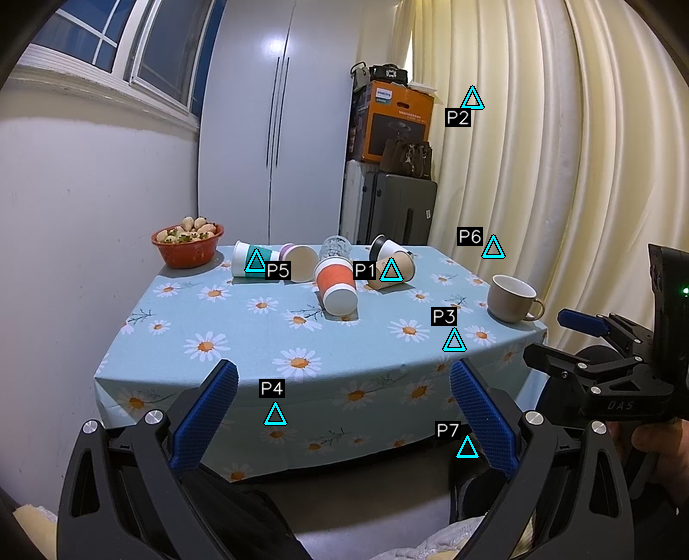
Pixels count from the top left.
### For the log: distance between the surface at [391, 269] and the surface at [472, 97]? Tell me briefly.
Roughly 1.302 meters in a straight line.

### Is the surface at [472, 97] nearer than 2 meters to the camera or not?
yes

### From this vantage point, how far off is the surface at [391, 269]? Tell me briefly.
About 0.520 meters from the camera.

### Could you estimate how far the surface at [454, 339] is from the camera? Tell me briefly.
0.400 meters or so.

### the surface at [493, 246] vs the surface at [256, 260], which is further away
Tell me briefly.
The surface at [493, 246] is further away.

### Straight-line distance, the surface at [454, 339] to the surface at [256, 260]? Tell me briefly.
I'd say 0.386 meters.

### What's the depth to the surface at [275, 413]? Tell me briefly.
It's roughly 0.311 meters from the lens.

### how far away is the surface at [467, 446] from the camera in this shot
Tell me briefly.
Its depth is about 0.623 meters.

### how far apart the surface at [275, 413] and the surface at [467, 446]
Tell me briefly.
They're about 0.624 meters apart.

